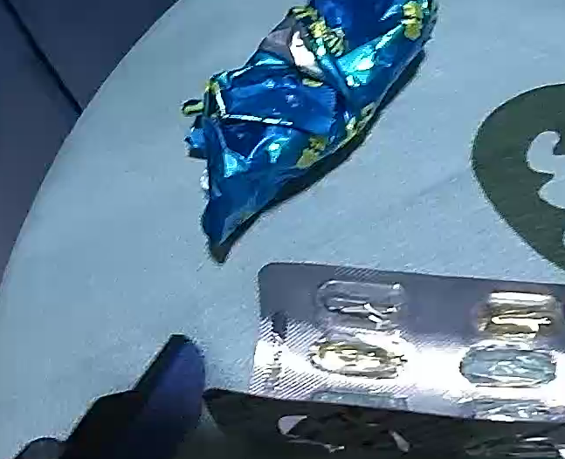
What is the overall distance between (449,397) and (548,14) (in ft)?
0.425

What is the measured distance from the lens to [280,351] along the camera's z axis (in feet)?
0.396

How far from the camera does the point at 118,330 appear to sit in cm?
13.2

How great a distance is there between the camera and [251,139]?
0.397 feet

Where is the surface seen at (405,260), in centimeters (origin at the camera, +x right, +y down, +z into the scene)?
(2.9, 0.7, 12.6)

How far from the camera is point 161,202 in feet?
0.478

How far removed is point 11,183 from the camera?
456mm

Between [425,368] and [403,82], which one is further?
[403,82]

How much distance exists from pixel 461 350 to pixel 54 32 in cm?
31.8

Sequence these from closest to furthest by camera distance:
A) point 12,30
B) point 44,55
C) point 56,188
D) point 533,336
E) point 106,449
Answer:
point 106,449
point 533,336
point 56,188
point 12,30
point 44,55

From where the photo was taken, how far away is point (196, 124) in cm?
14.4

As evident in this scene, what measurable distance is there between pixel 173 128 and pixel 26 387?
0.279 ft

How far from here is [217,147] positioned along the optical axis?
120 mm

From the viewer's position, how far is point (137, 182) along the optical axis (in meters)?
0.150

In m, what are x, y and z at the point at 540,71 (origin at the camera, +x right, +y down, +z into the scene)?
(0.076, -0.048, 0.144)

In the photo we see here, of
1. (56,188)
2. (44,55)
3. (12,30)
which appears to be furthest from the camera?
(44,55)

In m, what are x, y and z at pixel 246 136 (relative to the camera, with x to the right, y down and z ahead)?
(-0.008, -0.021, 0.121)

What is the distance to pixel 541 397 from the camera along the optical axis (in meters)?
0.104

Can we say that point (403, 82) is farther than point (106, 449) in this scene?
Yes

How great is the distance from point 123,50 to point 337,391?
29.7 centimetres

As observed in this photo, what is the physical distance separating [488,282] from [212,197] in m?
0.063

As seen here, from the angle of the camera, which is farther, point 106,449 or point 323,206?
point 323,206

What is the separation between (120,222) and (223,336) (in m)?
0.045
